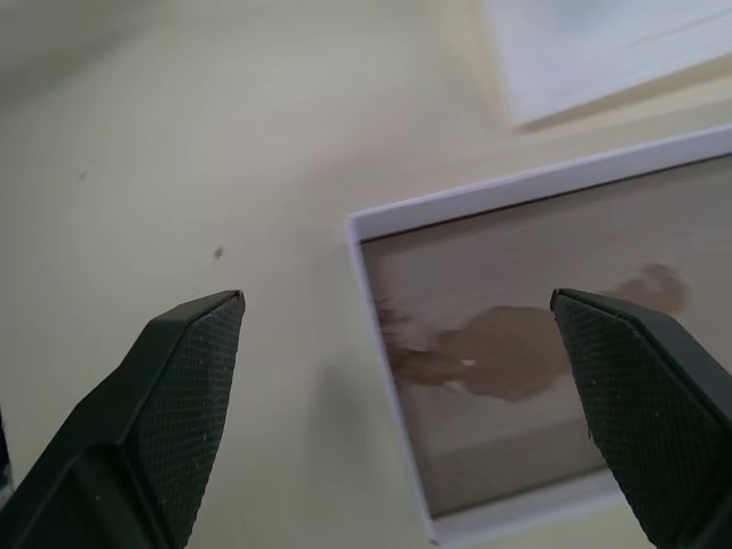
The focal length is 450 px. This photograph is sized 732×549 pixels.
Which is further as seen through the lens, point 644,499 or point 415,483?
point 415,483

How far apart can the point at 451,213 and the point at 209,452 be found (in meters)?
0.10

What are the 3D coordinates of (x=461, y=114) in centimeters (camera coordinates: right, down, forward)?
(3.5, -5.5, 15.7)

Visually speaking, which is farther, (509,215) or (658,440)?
(509,215)

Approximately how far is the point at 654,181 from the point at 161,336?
165mm

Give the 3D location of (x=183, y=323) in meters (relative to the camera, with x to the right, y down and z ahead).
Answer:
(-0.029, 0.008, 0.073)

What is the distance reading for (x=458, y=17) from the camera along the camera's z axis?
6.65 inches

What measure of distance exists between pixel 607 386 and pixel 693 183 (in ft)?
0.39

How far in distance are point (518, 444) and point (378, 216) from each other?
80mm

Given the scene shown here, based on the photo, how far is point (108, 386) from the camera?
61mm

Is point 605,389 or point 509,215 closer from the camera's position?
point 605,389

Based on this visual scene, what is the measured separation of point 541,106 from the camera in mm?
160

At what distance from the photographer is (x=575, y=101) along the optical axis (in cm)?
16.1

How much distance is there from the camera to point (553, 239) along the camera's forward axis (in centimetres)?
15.0

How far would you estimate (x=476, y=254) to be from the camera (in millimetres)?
148

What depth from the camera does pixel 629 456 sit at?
72 millimetres

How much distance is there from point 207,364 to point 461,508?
0.09m

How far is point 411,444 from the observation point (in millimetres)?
132

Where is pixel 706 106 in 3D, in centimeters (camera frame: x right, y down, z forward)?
(12.3, -6.0, 15.9)

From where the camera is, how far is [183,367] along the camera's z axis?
0.07 metres
